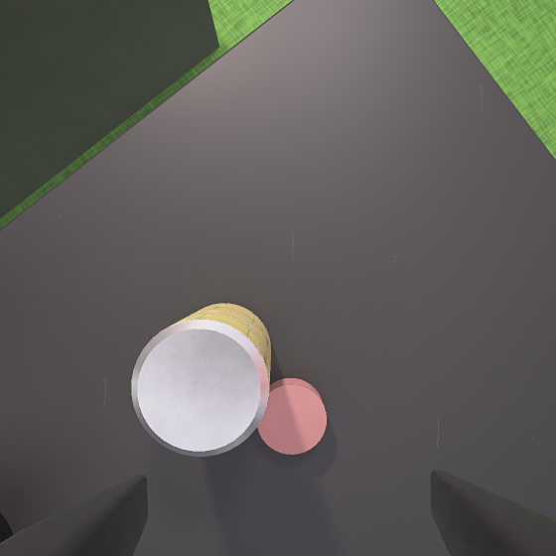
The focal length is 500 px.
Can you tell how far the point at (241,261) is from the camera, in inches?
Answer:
The estimated depth of the point at (241,261) from the camera is 14.1 inches.
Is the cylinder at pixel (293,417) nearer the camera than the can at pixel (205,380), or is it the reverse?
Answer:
Between the cylinder at pixel (293,417) and the can at pixel (205,380), the one closer to the camera is the can.
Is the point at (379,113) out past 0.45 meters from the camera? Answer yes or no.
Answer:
No.
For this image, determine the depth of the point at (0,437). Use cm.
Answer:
Looking through the camera, the point at (0,437) is about 35.9 centimeters away.
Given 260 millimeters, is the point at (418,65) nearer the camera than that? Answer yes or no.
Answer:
No.
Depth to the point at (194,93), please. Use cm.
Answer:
From the lens, the point at (194,93) is about 35.5 centimeters away.
